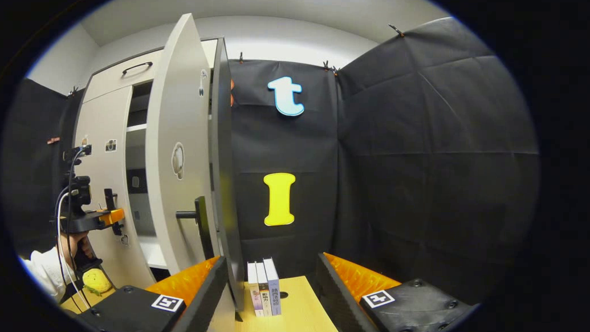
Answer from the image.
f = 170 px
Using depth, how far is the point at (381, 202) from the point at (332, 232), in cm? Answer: 36.6 cm.
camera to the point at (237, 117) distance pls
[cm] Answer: 71.6 cm.
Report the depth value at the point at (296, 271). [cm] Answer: 83.0 cm.
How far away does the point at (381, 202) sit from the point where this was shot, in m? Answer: 0.639 m.
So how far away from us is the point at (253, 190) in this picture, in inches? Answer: 29.9 in.
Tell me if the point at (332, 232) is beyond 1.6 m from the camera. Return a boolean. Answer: False
